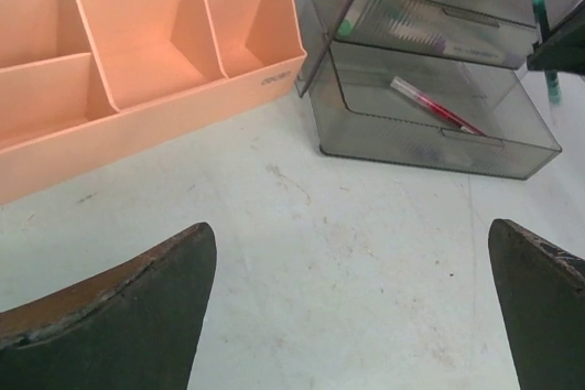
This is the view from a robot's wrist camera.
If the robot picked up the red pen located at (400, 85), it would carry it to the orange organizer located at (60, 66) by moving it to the left in the frame.
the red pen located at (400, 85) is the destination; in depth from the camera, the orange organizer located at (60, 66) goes farther
